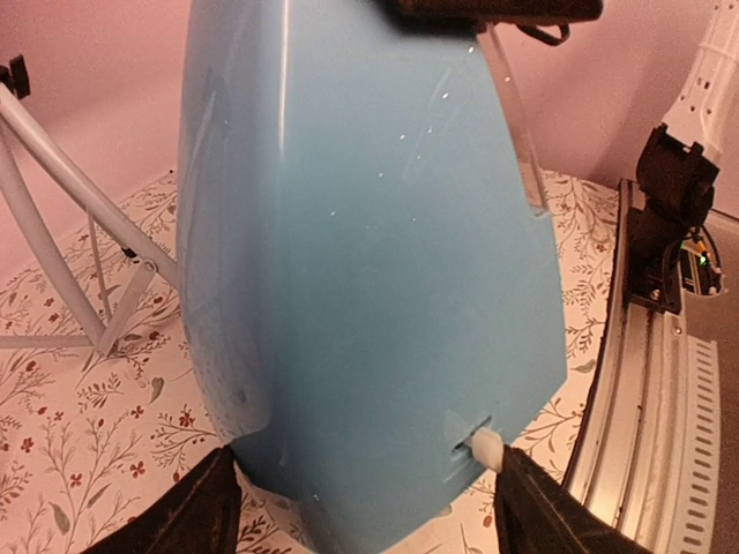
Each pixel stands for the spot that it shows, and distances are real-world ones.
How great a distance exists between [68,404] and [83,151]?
1.434 feet

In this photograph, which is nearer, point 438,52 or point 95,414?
point 438,52

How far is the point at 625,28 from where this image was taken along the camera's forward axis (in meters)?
0.41

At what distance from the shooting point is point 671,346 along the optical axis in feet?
0.96

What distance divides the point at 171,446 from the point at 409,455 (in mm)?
258

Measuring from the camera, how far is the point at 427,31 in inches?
2.75

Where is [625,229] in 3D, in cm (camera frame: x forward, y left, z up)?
(43.7, -34.0, 5.6)

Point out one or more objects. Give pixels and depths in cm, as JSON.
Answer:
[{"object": "small white winding key", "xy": [487, 444], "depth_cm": 8.9}]

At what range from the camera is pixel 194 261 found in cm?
8.5

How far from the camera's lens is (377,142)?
0.07 m

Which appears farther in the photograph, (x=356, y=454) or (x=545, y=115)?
(x=545, y=115)

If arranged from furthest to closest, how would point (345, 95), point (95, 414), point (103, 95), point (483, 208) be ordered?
point (103, 95), point (95, 414), point (483, 208), point (345, 95)

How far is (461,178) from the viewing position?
79 millimetres

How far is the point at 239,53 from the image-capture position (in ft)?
0.20

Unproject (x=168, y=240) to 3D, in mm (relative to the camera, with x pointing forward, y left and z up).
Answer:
(474, 261, 41)

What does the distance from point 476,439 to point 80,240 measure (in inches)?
24.63

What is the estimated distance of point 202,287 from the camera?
82 millimetres
